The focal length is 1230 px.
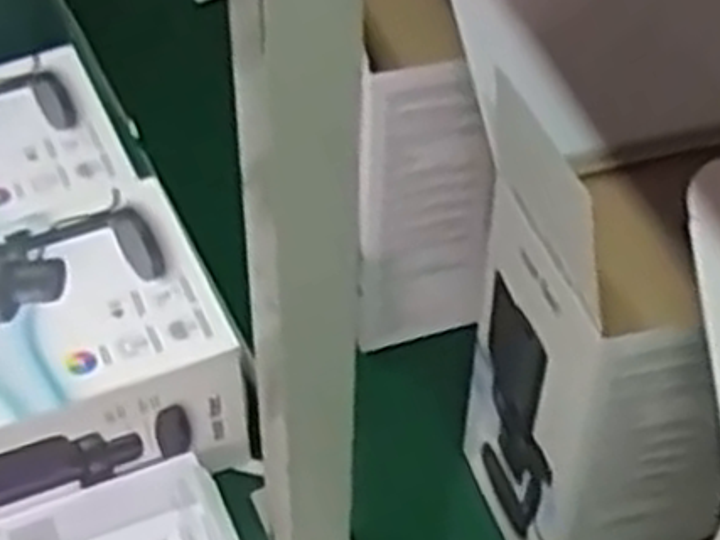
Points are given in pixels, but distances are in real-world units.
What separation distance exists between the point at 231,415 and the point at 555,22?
0.29 metres

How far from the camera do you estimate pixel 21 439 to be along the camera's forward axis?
65.1cm

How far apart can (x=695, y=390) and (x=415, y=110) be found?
224mm

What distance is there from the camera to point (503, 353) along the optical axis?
0.67 m

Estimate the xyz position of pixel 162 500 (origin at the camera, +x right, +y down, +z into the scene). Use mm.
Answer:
(-116, 135, 707)

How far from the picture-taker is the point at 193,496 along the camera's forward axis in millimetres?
712

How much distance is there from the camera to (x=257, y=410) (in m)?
0.74

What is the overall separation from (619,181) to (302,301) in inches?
6.55

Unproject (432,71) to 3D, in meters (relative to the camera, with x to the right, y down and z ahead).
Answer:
(0.038, -0.105, 0.678)

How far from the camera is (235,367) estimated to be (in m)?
0.70

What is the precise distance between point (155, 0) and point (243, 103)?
1.14 m

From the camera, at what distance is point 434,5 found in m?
0.74

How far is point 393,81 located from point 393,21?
0.09 meters

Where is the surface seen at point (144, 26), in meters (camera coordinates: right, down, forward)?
(-0.280, -0.311, 1.612)

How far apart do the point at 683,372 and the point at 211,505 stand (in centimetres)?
28.8

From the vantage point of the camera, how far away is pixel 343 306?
0.62m

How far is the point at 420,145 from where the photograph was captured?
2.375ft

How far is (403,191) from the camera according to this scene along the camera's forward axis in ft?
2.46
